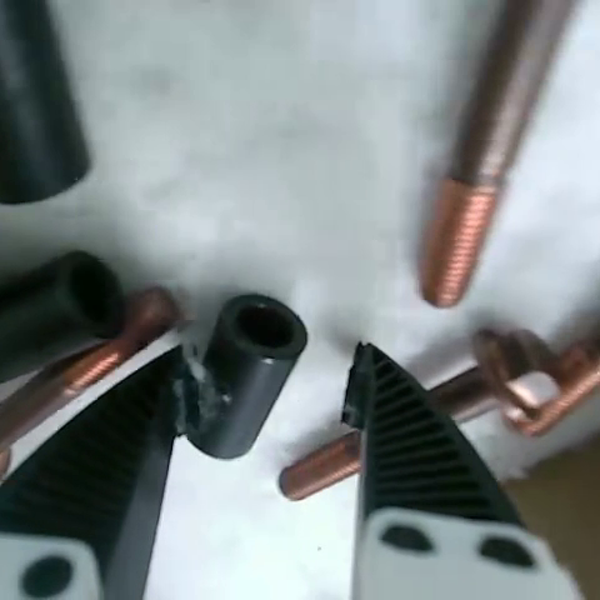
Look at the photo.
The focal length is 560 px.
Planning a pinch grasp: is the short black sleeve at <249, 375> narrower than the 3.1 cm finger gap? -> yes
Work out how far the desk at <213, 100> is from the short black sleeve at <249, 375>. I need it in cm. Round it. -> 6 cm
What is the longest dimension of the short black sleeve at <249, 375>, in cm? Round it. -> 4 cm
